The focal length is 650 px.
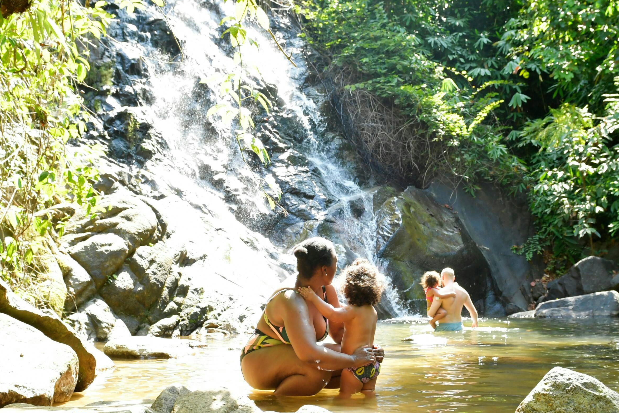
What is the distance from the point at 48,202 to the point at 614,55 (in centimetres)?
1289

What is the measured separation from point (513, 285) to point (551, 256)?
4.63 ft

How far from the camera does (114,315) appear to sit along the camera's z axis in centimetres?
852

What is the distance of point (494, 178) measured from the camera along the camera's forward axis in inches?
646

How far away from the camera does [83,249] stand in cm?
854

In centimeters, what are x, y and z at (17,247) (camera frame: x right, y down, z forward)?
(-244, 34, 544)

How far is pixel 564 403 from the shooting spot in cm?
282

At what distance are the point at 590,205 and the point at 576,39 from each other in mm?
3860

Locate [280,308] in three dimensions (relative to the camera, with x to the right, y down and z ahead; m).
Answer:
(-0.21, 0.74, 4.66)

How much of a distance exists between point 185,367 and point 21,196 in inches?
87.1

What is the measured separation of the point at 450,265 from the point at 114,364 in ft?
29.8

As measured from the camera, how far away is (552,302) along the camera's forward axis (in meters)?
12.4

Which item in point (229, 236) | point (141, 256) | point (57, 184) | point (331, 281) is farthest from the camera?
point (229, 236)

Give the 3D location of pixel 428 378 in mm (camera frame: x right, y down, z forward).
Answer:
(1029, 1486, 5537)

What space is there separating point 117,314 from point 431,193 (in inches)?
376

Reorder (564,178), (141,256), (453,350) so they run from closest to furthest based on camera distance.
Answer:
(453,350)
(141,256)
(564,178)

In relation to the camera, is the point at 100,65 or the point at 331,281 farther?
the point at 100,65

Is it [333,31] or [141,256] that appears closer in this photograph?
[141,256]

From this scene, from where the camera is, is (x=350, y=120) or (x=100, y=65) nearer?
(x=100, y=65)

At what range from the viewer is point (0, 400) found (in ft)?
11.1

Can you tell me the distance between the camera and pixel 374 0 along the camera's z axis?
18700mm

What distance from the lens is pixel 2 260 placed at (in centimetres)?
545

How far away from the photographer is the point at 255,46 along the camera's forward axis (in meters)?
3.49
